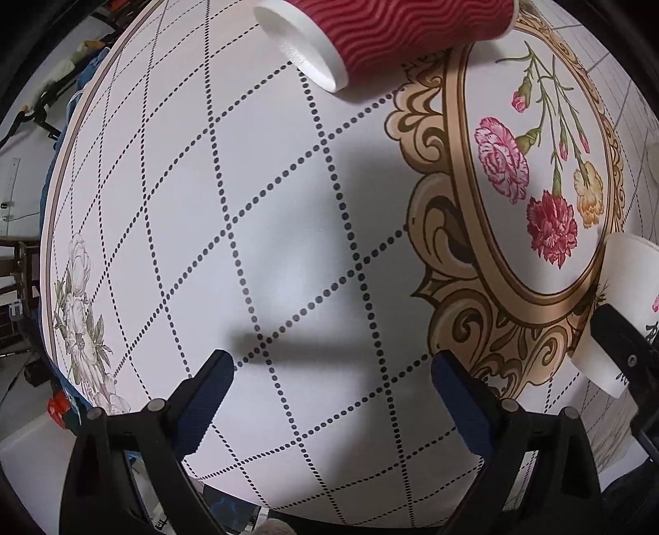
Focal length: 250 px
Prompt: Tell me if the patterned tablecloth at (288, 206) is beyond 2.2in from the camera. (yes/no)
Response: Yes.

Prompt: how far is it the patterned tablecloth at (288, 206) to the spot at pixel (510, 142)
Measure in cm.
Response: Approximately 13.3cm.

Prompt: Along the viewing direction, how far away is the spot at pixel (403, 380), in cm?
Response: Approximately 12.4cm.

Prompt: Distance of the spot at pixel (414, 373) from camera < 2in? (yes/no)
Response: No.

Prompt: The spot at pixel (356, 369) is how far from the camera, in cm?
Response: Approximately 12.5cm.

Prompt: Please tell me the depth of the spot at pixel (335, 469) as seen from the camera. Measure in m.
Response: Approximately 0.135m.

